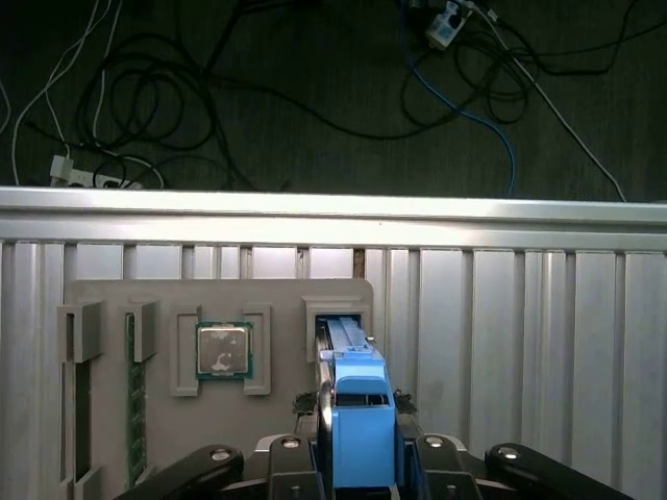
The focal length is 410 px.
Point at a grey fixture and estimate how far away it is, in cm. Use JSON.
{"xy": [156, 296], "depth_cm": 27.4}
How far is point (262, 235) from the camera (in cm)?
28.8
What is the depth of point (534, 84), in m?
1.140
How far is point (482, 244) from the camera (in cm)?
29.9
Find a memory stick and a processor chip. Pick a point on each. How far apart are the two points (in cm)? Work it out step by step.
Memory stick: at (133, 397), depth ≈ 25.6 cm
Processor chip: at (224, 350), depth ≈ 26.6 cm
Difference in the image plane ≈ 6.1 cm
Depth difference = 26.6 − 25.6 = 1.0 cm
Total distance = √(difference in the image plane² + depth difference²) = √(6.1² + 1.0²) = 6.2 cm
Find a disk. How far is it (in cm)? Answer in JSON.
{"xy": [359, 418], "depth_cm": 13.2}
